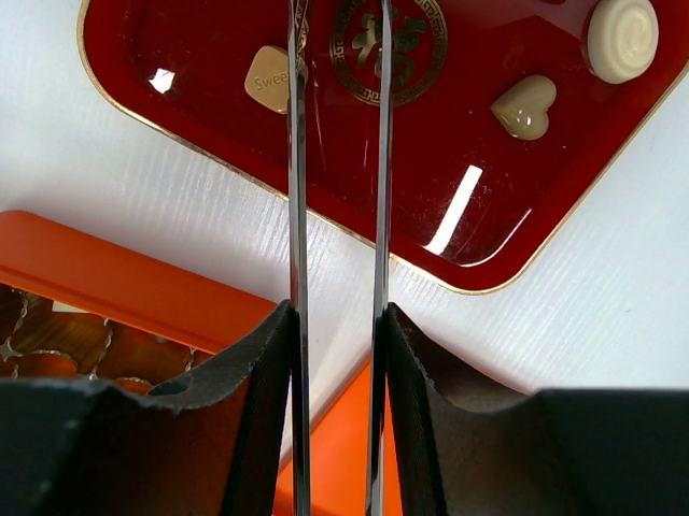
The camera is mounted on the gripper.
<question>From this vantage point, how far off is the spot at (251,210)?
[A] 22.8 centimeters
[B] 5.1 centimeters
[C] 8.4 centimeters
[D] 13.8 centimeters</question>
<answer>A</answer>
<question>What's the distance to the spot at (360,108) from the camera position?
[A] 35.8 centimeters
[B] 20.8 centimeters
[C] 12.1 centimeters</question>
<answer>B</answer>
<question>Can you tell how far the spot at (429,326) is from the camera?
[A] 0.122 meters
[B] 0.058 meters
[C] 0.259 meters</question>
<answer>C</answer>
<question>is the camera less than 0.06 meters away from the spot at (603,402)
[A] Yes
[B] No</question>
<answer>A</answer>
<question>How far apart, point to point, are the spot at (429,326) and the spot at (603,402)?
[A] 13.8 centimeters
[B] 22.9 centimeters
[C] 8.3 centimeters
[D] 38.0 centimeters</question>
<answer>B</answer>
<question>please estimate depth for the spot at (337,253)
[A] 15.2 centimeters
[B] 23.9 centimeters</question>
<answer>B</answer>
